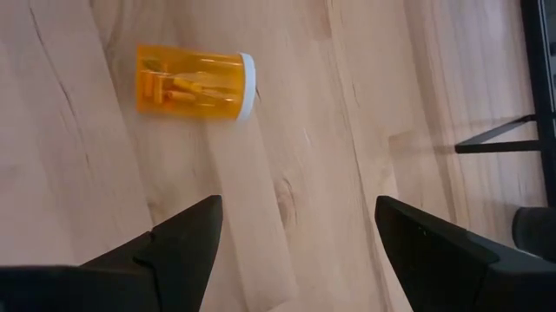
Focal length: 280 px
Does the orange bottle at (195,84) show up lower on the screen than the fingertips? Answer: No.
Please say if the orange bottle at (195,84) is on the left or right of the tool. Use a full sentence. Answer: Relative to my fingers, the orange bottle at (195,84) is on my left.
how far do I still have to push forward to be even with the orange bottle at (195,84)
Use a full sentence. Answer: Counting only the direction the gripper points, the orange bottle at (195,84) is ahead of the jaw tips by 8.2cm.
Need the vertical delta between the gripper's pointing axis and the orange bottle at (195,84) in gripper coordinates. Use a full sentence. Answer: In the end effector frame, the vertical misalignment between the approach axis and the orange bottle at (195,84) is 3.7cm up.
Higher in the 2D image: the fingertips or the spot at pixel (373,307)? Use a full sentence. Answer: The fingertips are higher in the 2D image.
